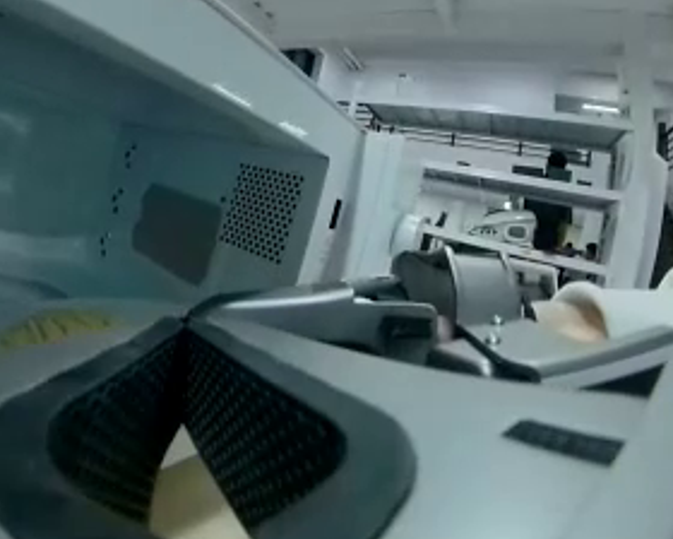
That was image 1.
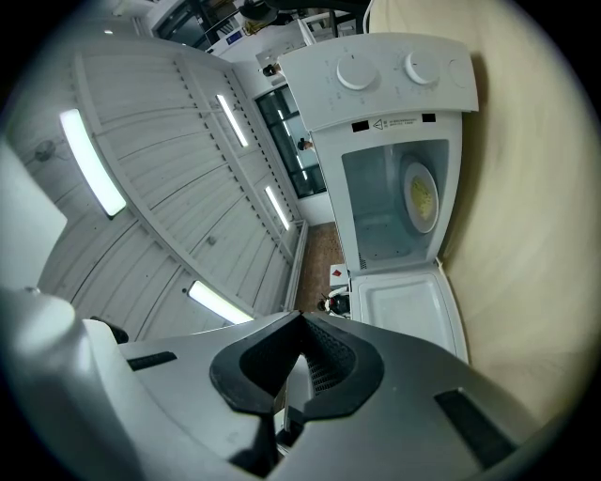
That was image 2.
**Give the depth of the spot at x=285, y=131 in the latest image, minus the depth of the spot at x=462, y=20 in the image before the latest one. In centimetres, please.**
61.4 cm

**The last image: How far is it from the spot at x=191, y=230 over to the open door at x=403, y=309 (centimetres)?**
216.6 cm

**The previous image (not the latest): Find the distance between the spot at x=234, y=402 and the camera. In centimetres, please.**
9.4 cm

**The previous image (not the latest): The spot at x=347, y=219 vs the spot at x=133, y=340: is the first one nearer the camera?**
no

